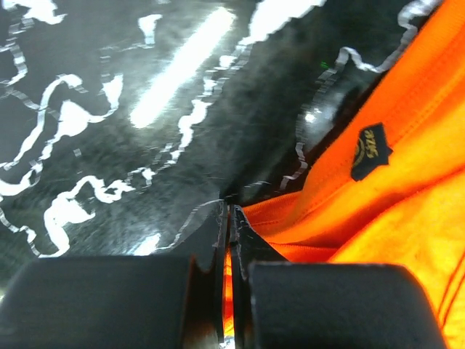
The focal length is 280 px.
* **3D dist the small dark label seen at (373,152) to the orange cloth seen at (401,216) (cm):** 3.6
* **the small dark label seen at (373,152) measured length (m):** 0.020
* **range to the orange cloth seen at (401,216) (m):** 0.127
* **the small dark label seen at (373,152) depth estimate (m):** 0.114
